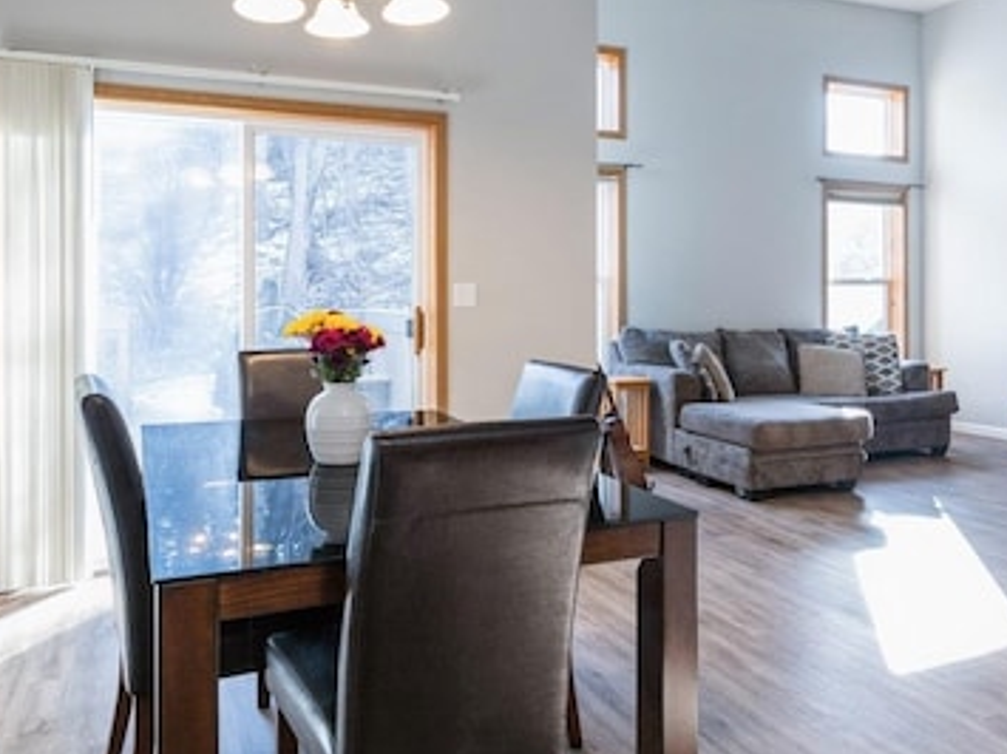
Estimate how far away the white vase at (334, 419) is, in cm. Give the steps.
Edges: (337, 382), (337, 466)
Real span ~ 21.3 cm
Span in pixels = 466 - 382 = 84 px
Focal length ~ 840 px
Depth = focal length * real span / span in pixels = 840 * 21.3 / 84 = 213.0 cm
